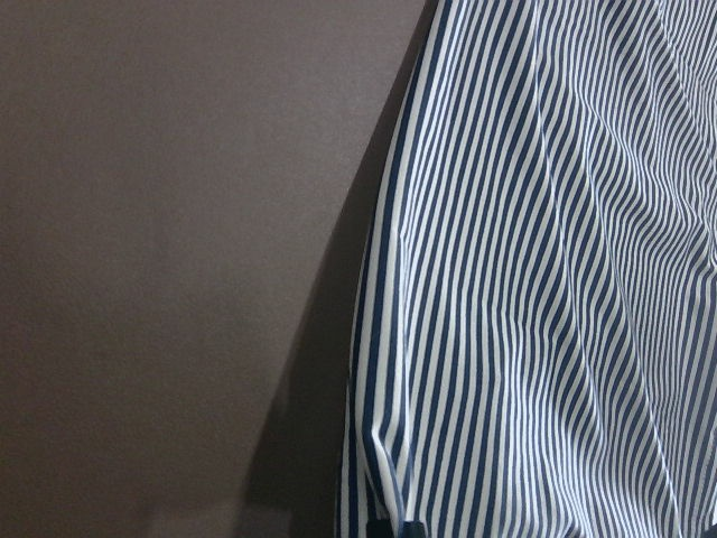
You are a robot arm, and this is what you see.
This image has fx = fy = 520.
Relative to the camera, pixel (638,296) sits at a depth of 30.8 cm.
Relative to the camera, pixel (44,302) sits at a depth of 13.7 cm.
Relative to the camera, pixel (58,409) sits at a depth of 13.7 cm.
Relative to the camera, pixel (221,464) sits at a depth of 16.0 cm.
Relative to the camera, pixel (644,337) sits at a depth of 30.9 cm.
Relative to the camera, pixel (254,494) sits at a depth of 16.5 cm.
